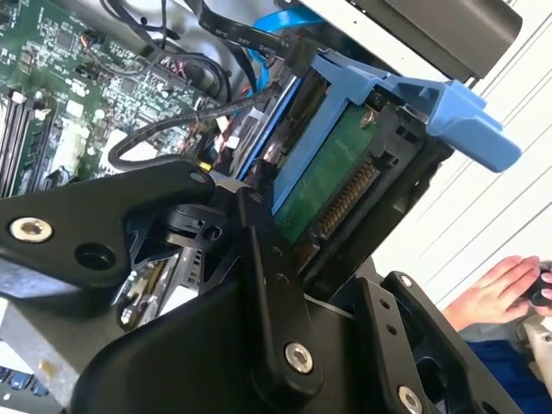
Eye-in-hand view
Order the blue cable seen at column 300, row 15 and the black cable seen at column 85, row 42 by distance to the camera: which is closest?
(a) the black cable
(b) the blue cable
b
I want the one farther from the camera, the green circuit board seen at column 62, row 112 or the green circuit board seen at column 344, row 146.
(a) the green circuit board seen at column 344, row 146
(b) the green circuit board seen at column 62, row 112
b
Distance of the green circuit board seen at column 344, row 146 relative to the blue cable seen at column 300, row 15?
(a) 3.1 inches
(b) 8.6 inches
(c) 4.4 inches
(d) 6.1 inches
a
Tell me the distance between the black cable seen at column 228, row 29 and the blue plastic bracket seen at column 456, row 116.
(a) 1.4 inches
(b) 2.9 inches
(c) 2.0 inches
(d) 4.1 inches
d
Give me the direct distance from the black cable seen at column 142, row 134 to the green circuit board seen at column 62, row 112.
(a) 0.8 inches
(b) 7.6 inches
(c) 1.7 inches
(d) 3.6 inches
b
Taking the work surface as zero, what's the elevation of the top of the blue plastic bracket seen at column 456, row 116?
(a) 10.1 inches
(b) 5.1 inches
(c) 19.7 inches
a
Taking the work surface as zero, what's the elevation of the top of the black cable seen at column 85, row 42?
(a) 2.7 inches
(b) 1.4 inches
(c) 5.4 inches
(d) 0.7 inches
d
